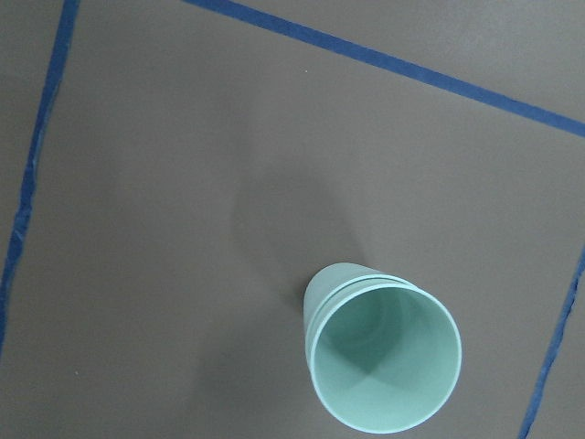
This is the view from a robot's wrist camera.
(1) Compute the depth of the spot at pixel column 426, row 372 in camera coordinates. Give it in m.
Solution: That's 0.244 m.
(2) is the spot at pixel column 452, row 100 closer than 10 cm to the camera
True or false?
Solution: false
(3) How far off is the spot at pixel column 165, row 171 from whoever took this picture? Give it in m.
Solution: Roughly 0.281 m from the viewpoint.
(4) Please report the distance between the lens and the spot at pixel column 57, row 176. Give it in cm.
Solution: 27.5 cm or so.
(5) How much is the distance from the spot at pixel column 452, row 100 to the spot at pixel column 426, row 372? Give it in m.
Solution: I'd say 0.182 m.
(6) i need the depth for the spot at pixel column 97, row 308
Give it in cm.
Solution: Roughly 28.7 cm from the viewpoint.
